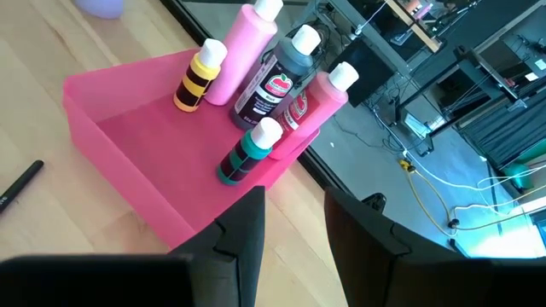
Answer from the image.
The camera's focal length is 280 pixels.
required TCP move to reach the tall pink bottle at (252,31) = Left 3.3cm, up 7.3cm, forward 25.0cm
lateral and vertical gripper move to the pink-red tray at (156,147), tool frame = Left 14.2cm, down 5.1cm
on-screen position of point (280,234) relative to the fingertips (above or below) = Below
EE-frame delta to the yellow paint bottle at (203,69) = Left 9.0cm, up 3.2cm, forward 23.5cm
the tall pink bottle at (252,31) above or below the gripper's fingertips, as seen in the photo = Above
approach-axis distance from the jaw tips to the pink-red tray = 19.8cm
